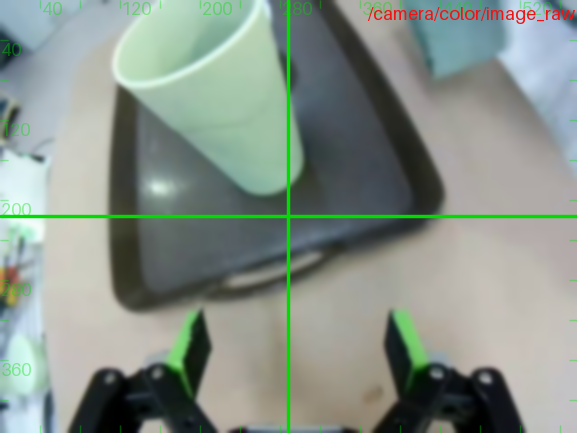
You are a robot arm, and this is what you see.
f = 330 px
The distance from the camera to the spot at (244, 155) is 20.6 cm.
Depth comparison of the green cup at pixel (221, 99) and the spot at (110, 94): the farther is the spot at (110, 94).
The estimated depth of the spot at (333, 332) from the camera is 23.2 cm.
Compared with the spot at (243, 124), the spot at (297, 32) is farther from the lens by 15.7 cm.
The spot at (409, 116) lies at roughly 24.7 cm from the camera.
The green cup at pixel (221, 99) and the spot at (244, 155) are 5.9 cm apart.
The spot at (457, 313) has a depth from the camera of 21.3 cm.
